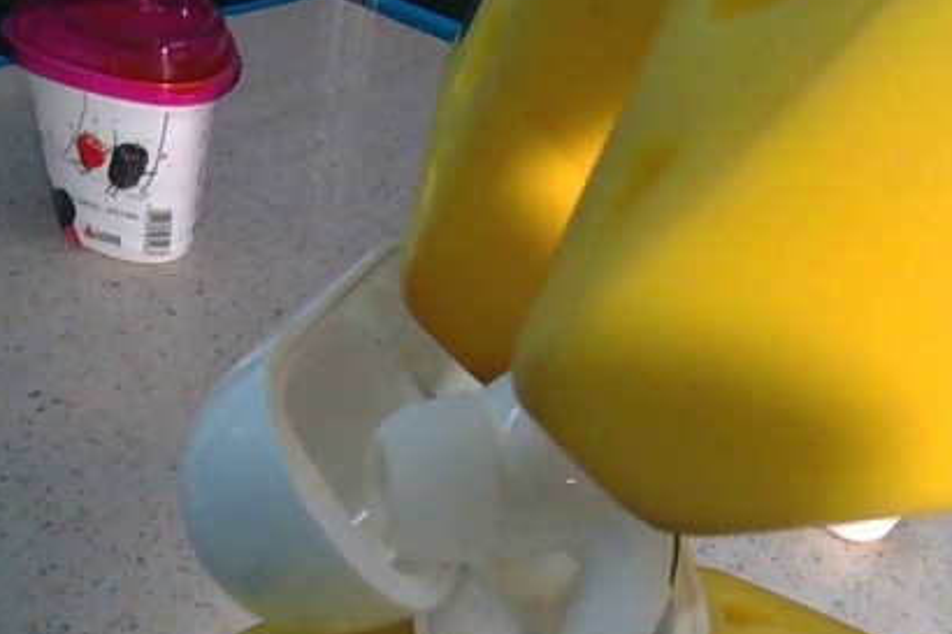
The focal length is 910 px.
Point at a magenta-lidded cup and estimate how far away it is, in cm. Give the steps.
Position in the image: (126, 63)
Opposite edges: (42, 141), (236, 84)
Size in the image = √((236 − 42)² + (141 − 84)²) = 202 px
Real size ≈ 8.9 cm
Depth = focal length × real size ÷ size in the image = 910 × 8.9 ÷ 202 = 40.1 cm
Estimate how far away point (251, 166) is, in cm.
52.8
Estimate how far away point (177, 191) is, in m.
0.409
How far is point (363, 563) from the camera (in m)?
0.055
